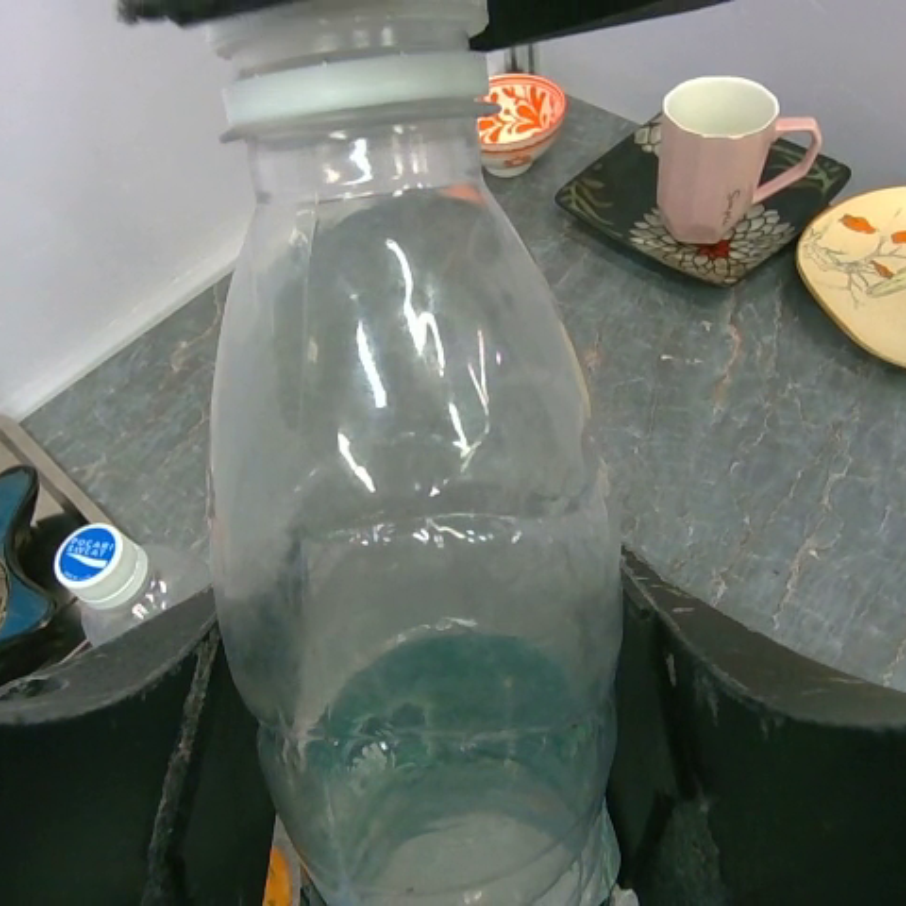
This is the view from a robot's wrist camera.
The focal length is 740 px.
- how far between the cap @ (x=100, y=565) and the pink mug @ (x=721, y=123)
- 535 mm
- check: width of the cap @ (x=100, y=565) < 20 mm?
- no
- Give me the range from the camera to the cap @ (x=100, y=565).
- 298 mm
- What depth would a depth sensor at the camera report for the pink mug @ (x=721, y=123)?
- 567 mm
